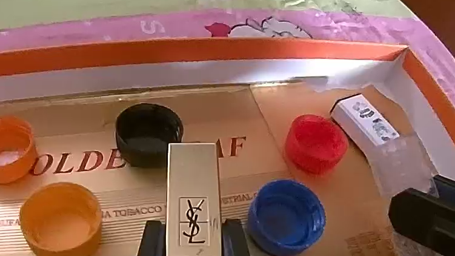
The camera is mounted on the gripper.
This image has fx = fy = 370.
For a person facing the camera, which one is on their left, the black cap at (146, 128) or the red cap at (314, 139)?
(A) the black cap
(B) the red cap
(B) the red cap

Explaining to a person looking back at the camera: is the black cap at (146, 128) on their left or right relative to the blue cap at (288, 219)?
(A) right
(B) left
(A) right

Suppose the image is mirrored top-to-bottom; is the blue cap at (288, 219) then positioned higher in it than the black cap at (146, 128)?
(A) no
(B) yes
(B) yes

